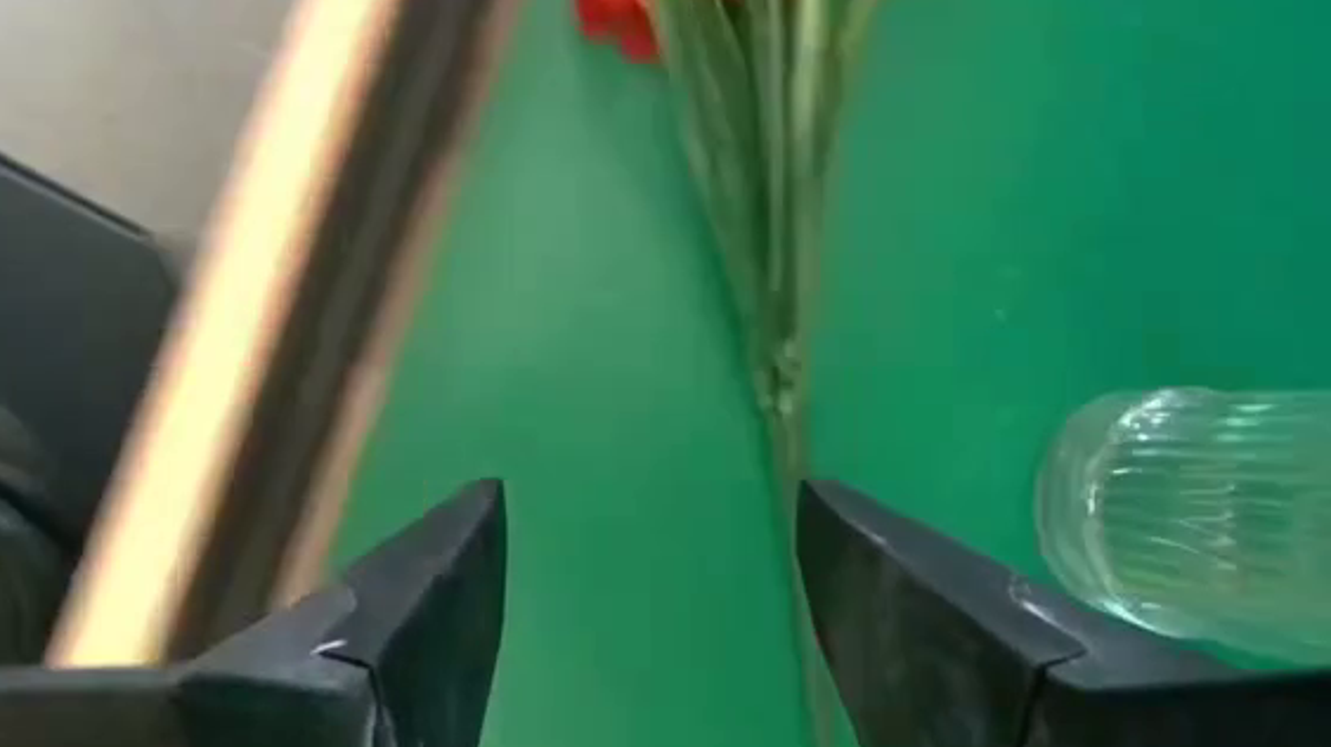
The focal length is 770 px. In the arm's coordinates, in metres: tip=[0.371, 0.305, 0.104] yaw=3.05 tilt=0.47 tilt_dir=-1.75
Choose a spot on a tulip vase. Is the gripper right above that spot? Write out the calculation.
Tulip vase: pixel (1190, 518)
Spot straight below the gripper: (604, 498)
Gap right in the picture ~ 0.154 m
Gap up in the picture ~ -0.006 m
Picture right, in the arm's axes = (cos(yaw), sin(yaw)) = (cos(3.05), sin(3.05)) = (-0.996, 0.091)
Picture up, in the arm's axes = (-sin(yaw), cos(yaw)) = (-0.091, -0.996)
Move = gap right * picture right + gap up * picture up = 0.154 * (-0.996, 0.091) + (-0.006) * (-0.091, -0.996) = (-0.153, 0.020) m
New position = tip + move = (0.371, 0.305) + (-0.153, 0.020) = (0.218, 0.325) m
Length of the move = sqrt((-0.153)**2 + 0.020**2) = 0.154 m
Lined up (within 0.02 m)? 0.154 >= 0.02, so no
